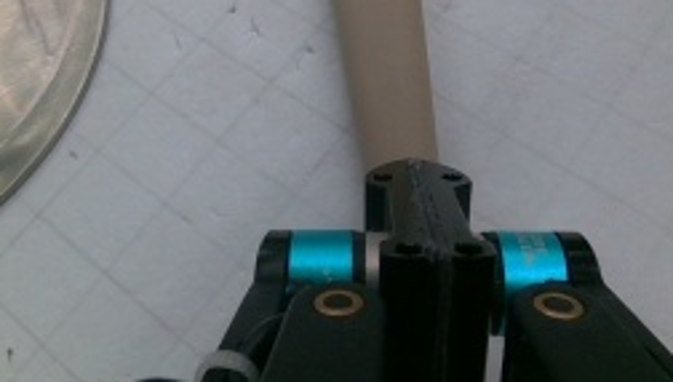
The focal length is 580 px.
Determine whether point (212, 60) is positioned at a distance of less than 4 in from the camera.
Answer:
Nope
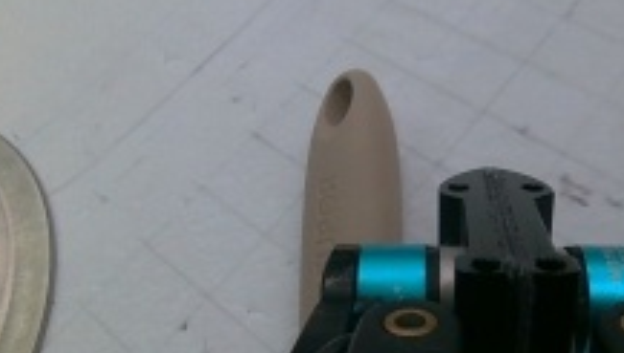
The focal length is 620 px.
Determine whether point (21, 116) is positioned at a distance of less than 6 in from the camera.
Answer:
Nope
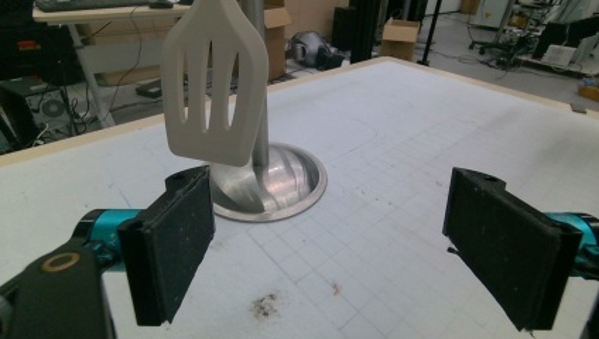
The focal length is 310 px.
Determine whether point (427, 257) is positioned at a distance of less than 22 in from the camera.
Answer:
Yep
